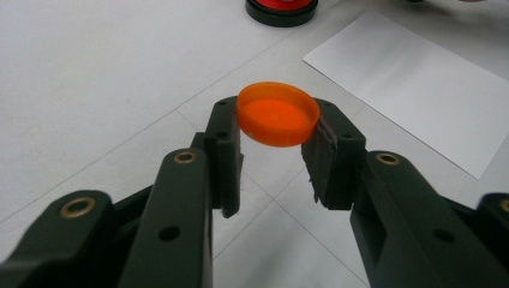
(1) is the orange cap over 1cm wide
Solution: Yes
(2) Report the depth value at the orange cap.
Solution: 10.4cm
